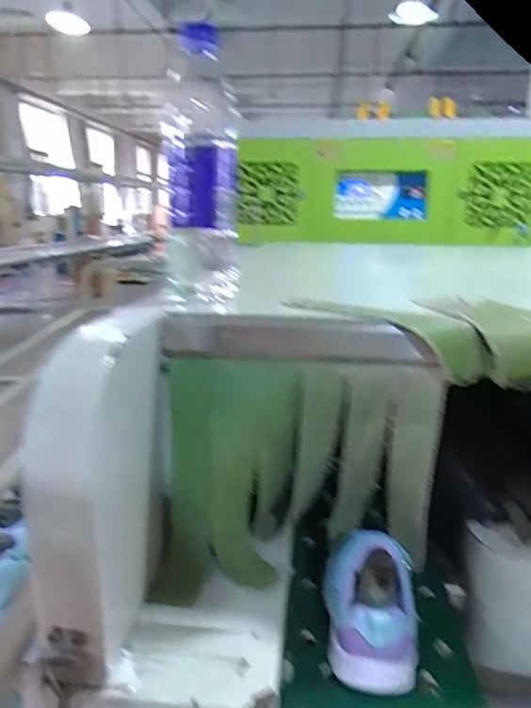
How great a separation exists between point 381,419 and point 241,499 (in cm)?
13.1

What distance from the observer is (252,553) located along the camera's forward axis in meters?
0.45

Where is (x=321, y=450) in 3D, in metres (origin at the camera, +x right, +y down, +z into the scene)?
(0.045, 0.078, 0.442)

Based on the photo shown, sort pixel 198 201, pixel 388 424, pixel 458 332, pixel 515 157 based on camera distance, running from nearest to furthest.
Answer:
pixel 458 332
pixel 388 424
pixel 198 201
pixel 515 157

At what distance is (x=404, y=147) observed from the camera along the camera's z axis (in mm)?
1731

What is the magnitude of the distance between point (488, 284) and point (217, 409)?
1.12m

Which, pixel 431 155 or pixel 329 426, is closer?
pixel 329 426

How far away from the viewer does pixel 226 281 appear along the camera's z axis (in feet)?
1.63

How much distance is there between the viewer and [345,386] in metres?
0.42

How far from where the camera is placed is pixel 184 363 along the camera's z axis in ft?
1.42

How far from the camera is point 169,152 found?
1.580ft

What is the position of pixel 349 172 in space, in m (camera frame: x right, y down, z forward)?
(0.271, -0.582, 1.764)

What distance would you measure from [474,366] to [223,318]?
0.623 ft

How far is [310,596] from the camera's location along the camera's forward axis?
50.3cm

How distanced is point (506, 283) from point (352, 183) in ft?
2.14

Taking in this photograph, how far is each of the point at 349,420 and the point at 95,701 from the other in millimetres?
251

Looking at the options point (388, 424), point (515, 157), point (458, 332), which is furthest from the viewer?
point (515, 157)

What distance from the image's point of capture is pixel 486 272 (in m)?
1.39

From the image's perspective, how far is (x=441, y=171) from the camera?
5.794ft

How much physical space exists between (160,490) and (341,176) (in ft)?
5.00

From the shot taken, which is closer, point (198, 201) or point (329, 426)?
point (329, 426)

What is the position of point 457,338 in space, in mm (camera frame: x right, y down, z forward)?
(139, -11, 398)
